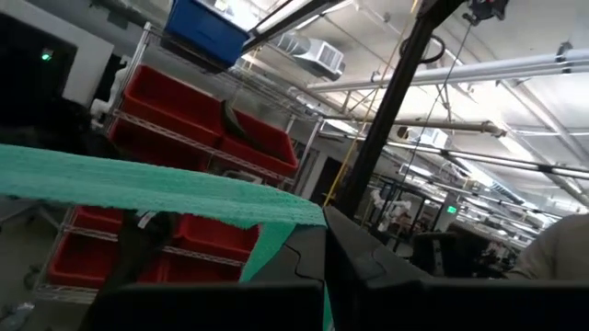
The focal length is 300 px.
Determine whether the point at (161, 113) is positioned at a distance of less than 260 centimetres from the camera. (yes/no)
Yes

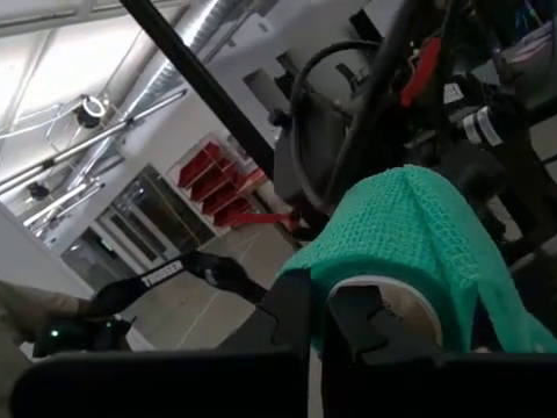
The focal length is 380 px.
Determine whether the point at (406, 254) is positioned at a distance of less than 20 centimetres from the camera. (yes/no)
Yes

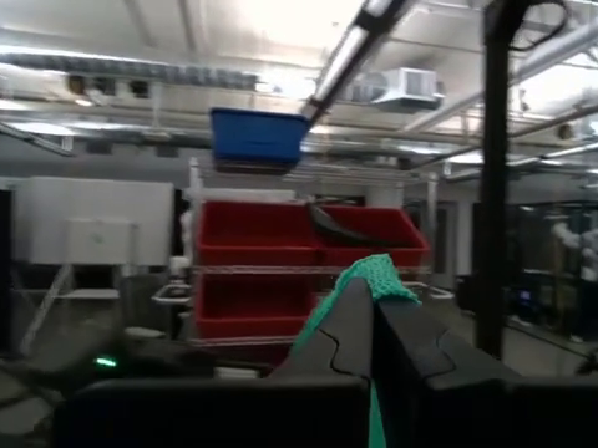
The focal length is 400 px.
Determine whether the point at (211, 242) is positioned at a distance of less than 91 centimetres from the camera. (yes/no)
No

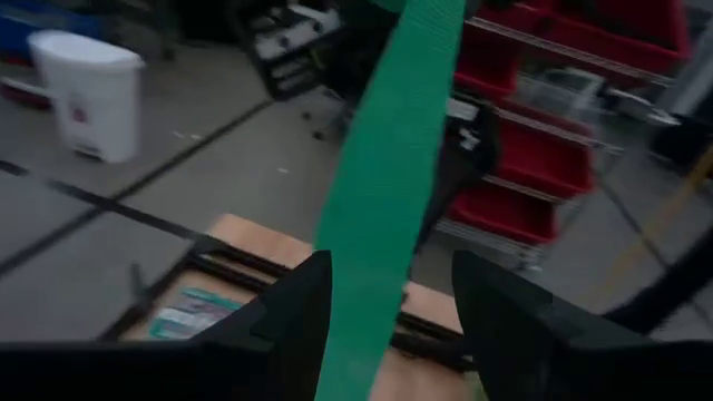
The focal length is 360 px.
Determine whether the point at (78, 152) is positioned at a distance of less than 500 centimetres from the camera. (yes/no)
Yes

